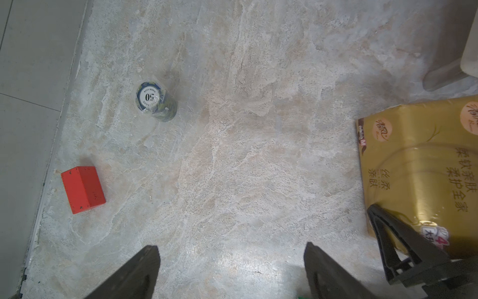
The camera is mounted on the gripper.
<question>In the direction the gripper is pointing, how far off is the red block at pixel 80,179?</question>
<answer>133 mm</answer>
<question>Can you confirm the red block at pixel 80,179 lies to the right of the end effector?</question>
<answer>no</answer>
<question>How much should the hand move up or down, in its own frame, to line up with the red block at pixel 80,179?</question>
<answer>43 mm down</answer>
